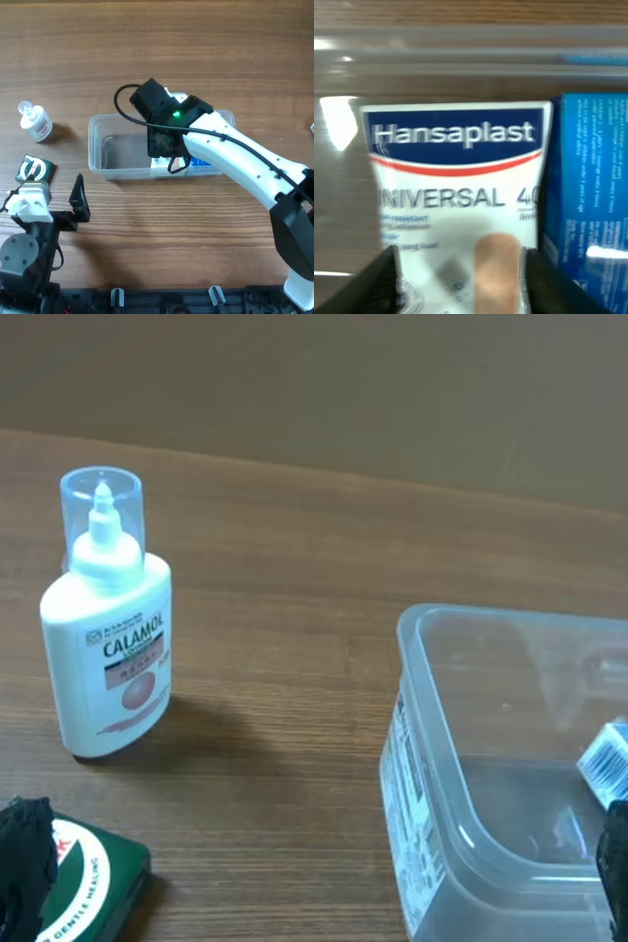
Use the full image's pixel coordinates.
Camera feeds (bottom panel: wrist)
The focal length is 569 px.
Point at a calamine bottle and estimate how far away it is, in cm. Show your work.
Pixel: (108, 637)
Edges: (41, 612), (170, 612)
Apparent span = 170 - 41 = 129 px
Physical span ≈ 5.4 cm
Depth = focal length * physical span / apparent span = 569 * 5.4 / 129 = 23.8 cm
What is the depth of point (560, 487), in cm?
61.8
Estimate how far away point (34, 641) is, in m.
0.338
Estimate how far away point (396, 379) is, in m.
0.541
